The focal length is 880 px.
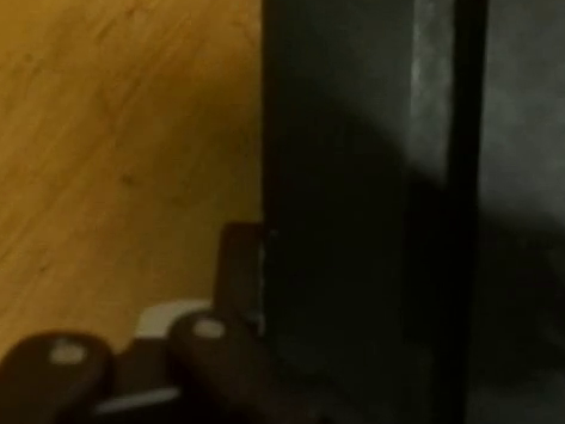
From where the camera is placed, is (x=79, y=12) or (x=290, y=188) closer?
(x=290, y=188)

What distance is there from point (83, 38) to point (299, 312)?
0.071 metres

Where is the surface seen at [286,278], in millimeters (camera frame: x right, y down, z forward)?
(1, 12, 157)

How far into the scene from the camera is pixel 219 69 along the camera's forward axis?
181mm

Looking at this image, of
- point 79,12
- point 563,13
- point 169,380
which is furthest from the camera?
point 79,12

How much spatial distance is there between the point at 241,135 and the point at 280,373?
0.278 feet

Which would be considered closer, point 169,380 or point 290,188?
point 169,380

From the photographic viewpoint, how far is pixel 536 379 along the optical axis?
0.163 metres

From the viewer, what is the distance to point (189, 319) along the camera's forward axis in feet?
0.405

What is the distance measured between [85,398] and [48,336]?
0.041 ft

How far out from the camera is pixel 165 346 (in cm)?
12.4

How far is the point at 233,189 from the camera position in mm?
184

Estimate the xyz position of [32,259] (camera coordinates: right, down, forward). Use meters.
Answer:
(-0.052, 0.010, 0.181)

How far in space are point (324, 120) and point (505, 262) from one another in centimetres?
4.1

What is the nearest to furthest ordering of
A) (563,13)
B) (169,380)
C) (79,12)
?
(169,380) < (563,13) < (79,12)

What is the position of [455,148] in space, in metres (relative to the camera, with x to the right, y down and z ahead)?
(0.031, -0.012, 0.158)

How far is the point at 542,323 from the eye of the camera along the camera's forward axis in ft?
0.523

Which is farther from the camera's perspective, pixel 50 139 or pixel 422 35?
pixel 50 139

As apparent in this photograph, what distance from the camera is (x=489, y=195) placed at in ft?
0.501

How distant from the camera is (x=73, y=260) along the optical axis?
0.598ft

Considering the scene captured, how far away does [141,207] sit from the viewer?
0.599 feet

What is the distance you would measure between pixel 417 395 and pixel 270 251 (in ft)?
0.140

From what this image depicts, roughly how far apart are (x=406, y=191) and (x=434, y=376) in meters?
0.040
